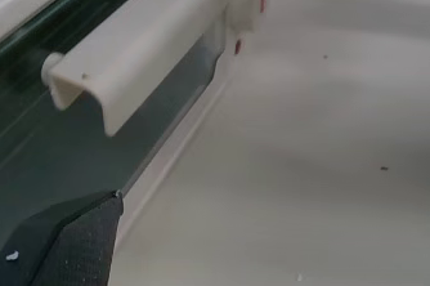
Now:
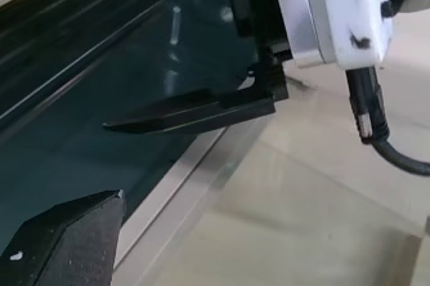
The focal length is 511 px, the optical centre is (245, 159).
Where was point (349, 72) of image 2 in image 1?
moved
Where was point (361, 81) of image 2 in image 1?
moved
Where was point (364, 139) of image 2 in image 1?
moved
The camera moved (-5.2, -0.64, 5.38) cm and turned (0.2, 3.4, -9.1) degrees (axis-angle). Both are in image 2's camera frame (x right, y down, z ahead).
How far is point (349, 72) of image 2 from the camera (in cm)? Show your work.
Match in image 1: it moved, so can't triangulate
Depth ≈ 17.8 cm
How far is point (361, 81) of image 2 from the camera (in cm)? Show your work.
Match in image 1: it moved, so can't triangulate
Depth ≈ 17.8 cm
